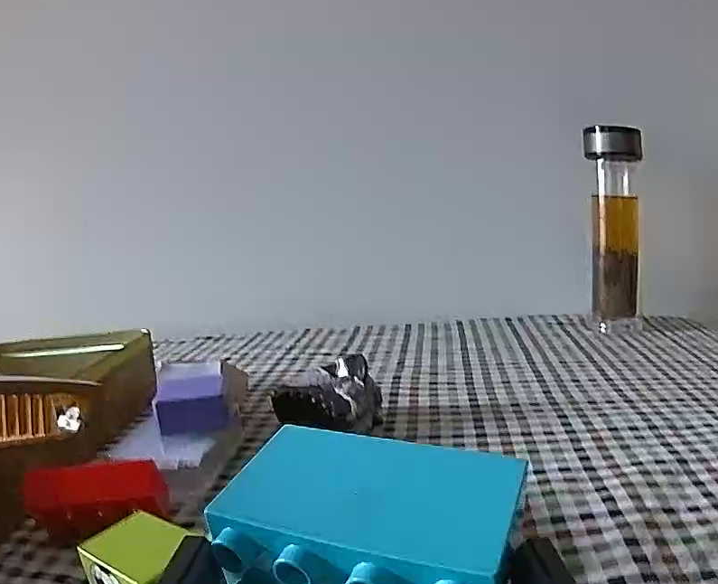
- the depth at pixel (157, 188)?
- 61.5 centimeters
- Estimate how far pixel (588, 46) lies from pixel (127, 305) in the physical scene.
- 62.2 centimeters
- farther from camera: pixel (586, 549) or pixel (515, 362)?
- Pixel (515, 362)
- what is distance between pixel (515, 362) and pixel (586, 549)
- 27.1 centimeters
- Compare pixel (590, 429) with pixel (127, 305): which one is closer to the camera?
- Pixel (590, 429)
- camera to pixel (78, 582) distance pls
- 17.7 centimeters
